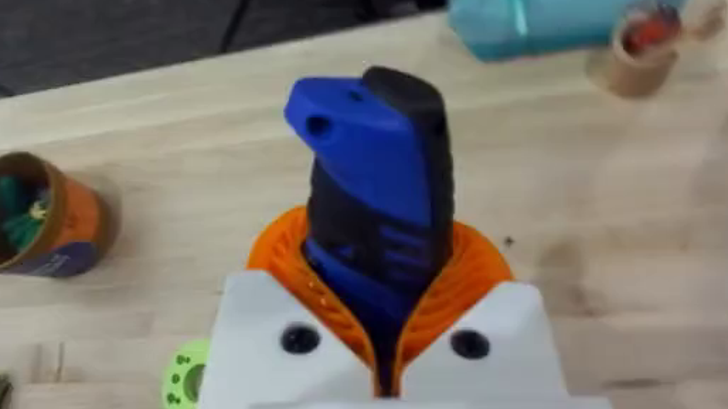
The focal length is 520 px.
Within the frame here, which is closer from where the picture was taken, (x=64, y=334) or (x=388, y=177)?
(x=388, y=177)

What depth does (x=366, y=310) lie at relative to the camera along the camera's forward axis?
151 millimetres

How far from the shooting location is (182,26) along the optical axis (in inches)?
71.95

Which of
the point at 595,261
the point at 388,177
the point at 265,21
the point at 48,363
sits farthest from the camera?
the point at 265,21

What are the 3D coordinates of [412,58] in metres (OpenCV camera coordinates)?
(0.061, -0.182, 0.647)

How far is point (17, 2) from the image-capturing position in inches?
82.26

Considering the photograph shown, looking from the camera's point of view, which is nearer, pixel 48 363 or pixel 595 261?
pixel 595 261

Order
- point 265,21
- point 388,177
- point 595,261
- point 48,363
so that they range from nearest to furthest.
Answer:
point 388,177 < point 595,261 < point 48,363 < point 265,21

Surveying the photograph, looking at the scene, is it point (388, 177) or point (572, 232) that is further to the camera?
point (572, 232)

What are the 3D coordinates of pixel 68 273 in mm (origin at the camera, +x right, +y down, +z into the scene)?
(-354, 83, 624)

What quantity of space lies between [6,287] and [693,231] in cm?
79.4

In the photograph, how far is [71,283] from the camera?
64.0cm

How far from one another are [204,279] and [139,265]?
0.091m

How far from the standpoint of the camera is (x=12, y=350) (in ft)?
2.049

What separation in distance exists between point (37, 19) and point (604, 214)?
7.410 feet

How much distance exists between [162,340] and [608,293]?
0.474m

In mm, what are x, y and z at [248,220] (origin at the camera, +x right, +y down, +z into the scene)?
(-137, 18, 615)

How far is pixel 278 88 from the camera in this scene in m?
0.675

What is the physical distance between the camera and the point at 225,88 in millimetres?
694

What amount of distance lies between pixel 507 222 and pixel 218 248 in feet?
1.083

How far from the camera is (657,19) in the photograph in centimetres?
50.9

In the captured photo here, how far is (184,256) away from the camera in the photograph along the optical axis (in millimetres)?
617

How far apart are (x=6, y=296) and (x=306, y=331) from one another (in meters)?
0.698
